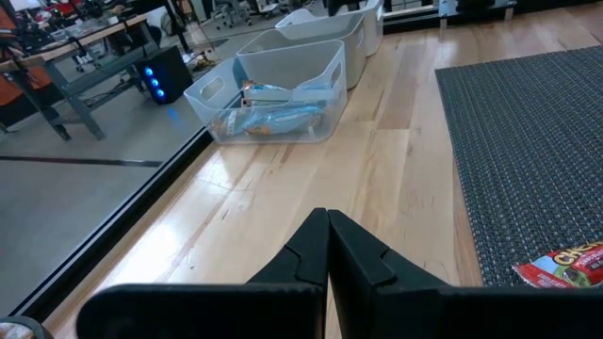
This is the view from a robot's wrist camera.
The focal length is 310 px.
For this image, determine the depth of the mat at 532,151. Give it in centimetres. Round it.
approx. 28 cm
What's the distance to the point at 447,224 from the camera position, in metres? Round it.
approx. 0.24 m
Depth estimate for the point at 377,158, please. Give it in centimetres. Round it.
approx. 33 cm
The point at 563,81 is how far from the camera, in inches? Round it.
approx. 14 in
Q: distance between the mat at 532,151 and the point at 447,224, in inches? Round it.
approx. 5 in
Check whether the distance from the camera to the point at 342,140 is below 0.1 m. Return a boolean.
false
